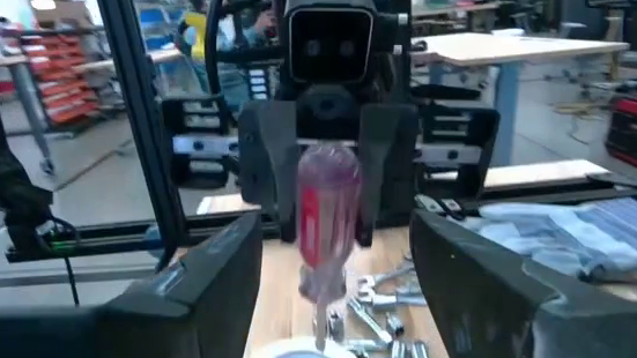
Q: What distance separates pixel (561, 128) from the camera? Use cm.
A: It's about 290.4 centimetres away.
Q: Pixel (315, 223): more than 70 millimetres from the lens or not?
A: Yes.
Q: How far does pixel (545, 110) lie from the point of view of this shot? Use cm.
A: Roughly 334.9 centimetres from the viewpoint.
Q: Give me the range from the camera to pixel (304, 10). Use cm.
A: It's roughly 18.5 centimetres from the lens.
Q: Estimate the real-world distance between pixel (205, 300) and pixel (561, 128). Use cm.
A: Around 340.8 centimetres.
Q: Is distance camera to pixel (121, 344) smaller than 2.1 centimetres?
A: No.
